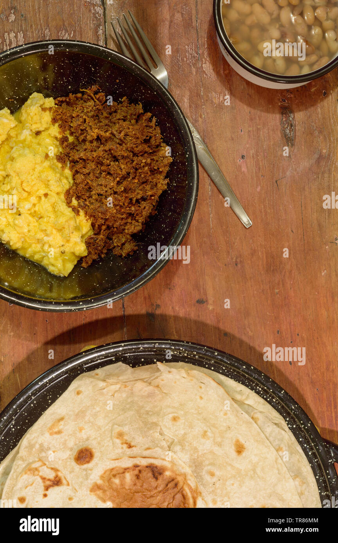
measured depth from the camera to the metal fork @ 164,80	44.8 cm
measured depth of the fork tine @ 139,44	44.0 cm
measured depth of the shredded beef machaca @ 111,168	40.3 cm
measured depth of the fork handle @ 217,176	45.6 cm
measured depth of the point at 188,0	45.8 cm
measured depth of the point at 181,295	46.0 cm
